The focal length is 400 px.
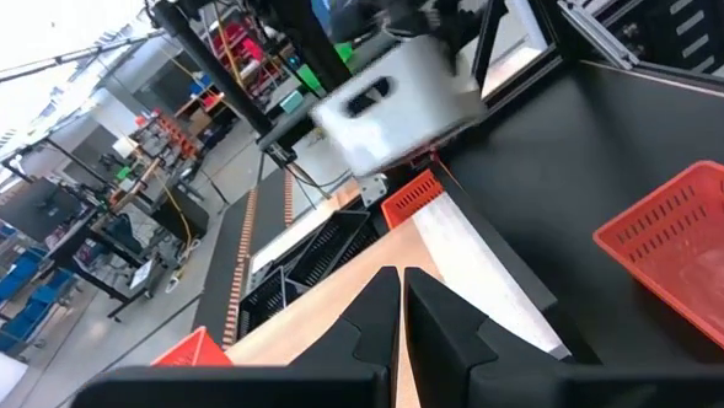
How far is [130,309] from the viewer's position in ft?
12.833

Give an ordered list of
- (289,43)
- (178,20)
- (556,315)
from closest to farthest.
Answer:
(556,315), (289,43), (178,20)

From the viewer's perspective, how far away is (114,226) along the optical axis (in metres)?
3.773

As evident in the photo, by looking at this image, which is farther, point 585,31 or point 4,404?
point 4,404

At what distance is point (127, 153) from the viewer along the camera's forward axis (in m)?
4.307

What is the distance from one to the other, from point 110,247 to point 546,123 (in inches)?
162.63

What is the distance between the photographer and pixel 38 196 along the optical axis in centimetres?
339.4

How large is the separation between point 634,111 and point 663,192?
0.213 meters

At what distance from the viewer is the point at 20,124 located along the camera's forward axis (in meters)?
3.830

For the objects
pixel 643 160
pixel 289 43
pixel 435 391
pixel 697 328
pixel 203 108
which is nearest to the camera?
pixel 435 391

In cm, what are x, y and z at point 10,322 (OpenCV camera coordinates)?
(-378.3, 127.8, 424.1)

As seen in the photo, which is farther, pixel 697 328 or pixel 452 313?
pixel 697 328

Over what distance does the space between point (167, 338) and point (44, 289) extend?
2.683 m

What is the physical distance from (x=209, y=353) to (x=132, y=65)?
4890 mm

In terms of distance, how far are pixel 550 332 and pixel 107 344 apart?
435.6cm

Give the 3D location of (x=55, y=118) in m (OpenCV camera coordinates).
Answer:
(-3.061, -0.853, 3.987)

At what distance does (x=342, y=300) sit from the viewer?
371 millimetres

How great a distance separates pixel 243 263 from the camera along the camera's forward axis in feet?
9.568

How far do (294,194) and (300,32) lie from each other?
269.7 centimetres

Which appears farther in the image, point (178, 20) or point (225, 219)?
point (225, 219)

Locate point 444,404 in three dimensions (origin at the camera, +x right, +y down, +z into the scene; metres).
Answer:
(0.015, 0.035, 0.069)

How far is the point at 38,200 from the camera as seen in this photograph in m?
3.388

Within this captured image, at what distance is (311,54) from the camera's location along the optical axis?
0.581 m
